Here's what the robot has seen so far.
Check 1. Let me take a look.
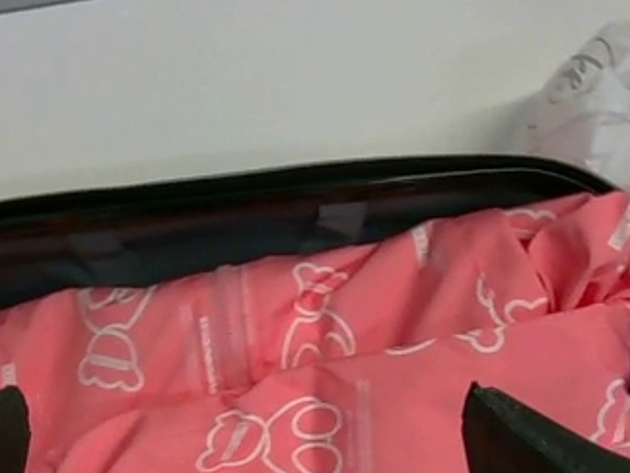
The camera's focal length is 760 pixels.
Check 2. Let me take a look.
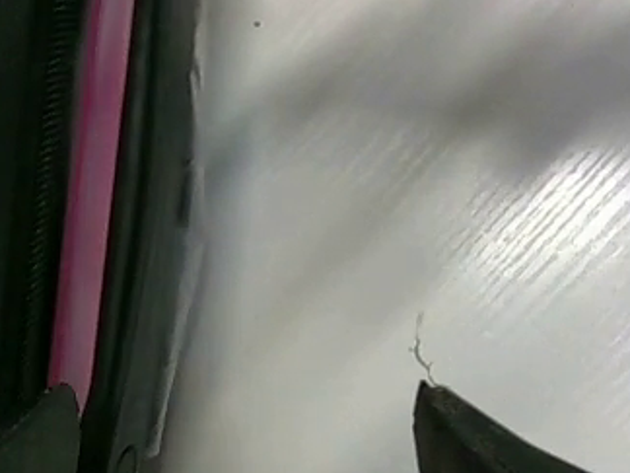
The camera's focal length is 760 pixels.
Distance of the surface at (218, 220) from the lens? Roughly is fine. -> Roughly 27 cm from the viewpoint.
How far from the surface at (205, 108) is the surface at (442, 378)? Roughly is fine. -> They're about 12 cm apart.
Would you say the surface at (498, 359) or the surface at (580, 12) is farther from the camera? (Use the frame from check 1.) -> The more distant is the surface at (580, 12).
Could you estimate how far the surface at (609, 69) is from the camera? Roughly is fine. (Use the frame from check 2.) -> Around 24 cm.
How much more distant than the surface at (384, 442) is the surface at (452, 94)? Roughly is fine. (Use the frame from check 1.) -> 18 cm.
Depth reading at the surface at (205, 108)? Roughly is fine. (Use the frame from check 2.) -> Maybe 27 cm.
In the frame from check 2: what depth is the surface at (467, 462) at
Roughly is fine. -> Approximately 11 cm.
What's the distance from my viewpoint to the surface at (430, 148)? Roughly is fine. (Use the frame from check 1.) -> 48 cm from the camera.
